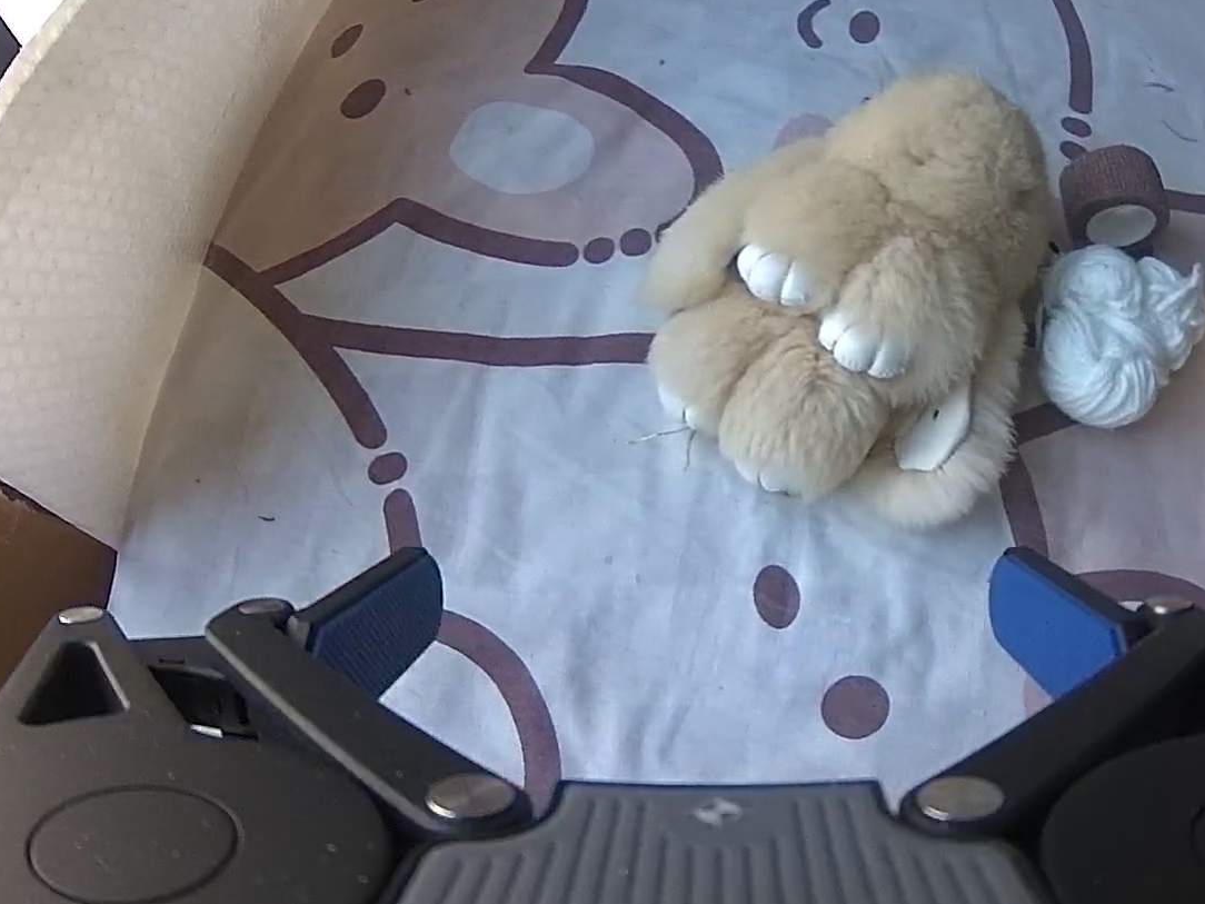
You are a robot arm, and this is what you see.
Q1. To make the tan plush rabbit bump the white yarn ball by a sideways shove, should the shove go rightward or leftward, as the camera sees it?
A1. Rightward.

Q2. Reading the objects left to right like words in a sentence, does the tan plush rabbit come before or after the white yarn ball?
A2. Before.

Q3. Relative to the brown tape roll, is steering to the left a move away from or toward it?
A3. Away from.

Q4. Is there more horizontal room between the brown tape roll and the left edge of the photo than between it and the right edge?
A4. Yes.

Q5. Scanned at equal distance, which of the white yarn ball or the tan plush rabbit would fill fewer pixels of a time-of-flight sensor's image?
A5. The white yarn ball.

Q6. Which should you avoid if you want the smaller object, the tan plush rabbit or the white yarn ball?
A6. The tan plush rabbit.

